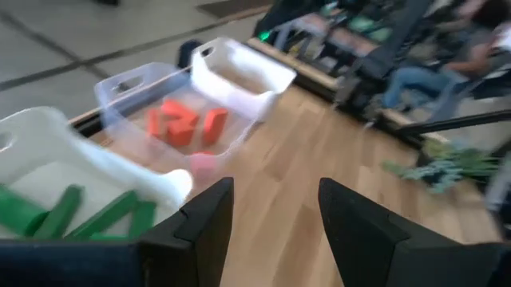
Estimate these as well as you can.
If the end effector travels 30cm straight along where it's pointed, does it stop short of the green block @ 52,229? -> Nope
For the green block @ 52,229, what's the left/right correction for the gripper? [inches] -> Roughly 8.2in to the left for the green block @ 52,229.
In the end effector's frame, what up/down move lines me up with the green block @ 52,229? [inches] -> The up/down offset of the green block @ 52,229 from the tool axis, in the gripper's own frame, is 4.2in down.
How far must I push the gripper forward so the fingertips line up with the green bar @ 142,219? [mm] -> It's 148mm.
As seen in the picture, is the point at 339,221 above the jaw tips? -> Nope.
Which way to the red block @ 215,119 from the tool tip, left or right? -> I'd say left.
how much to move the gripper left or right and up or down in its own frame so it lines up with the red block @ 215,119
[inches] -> To center the red block @ 215,119 on the tool axis, the gripper moves 3.1in to the left and 1.9in down.
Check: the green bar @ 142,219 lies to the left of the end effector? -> Yep
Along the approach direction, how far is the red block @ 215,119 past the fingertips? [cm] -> The red block @ 215,119 is 30.7cm ahead.
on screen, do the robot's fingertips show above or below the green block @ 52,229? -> In the photo, the robot's fingertips are above the green block @ 52,229.
